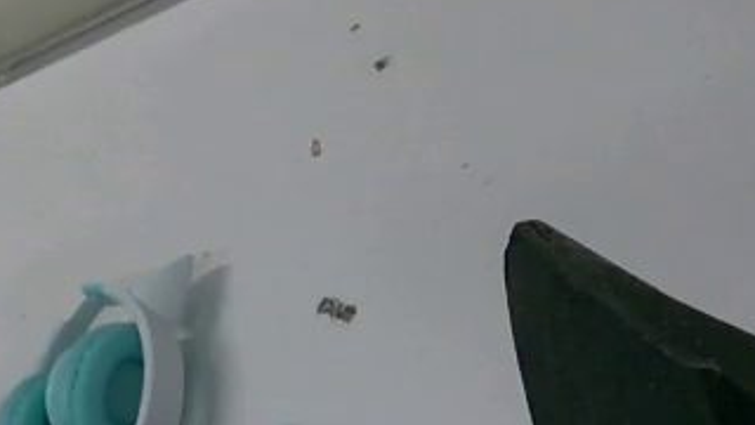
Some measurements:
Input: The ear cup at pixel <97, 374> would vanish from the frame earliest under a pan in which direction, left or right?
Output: Right.
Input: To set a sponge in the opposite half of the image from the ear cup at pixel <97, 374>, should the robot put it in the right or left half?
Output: Right.
